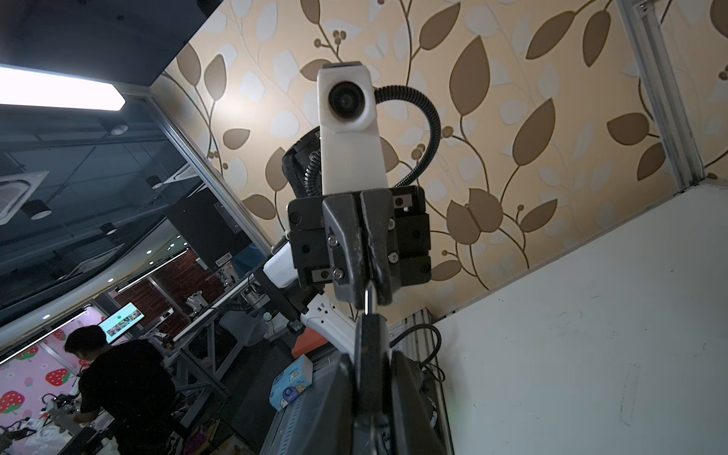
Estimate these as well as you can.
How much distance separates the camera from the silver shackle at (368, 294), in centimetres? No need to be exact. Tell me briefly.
About 11 cm from the camera.
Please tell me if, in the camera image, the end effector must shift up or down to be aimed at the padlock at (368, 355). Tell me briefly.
Up in the wrist-cam view.
